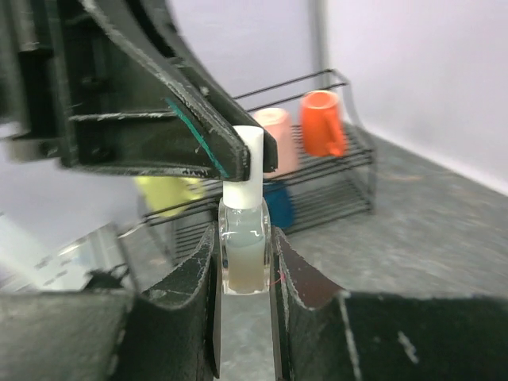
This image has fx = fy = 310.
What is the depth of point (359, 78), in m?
0.83
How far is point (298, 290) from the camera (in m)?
0.07
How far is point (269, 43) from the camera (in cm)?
79.4
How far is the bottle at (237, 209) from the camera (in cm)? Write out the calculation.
True size ≈ 2.0 cm
Opposite edges: (219, 210), (266, 209)
Size in the image = √((266 - 219)² + (210 - 209)²) = 47 px
Depth = focal length × true size / size in the image = 310 × 2.0 / 47 = 13.2 cm
